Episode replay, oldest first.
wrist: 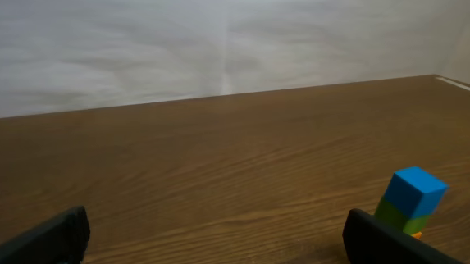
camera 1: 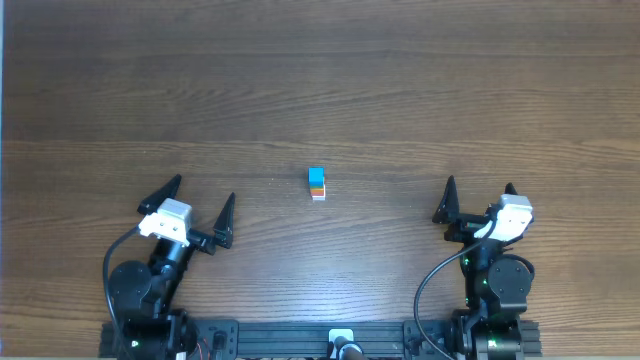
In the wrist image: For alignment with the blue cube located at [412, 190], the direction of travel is right.
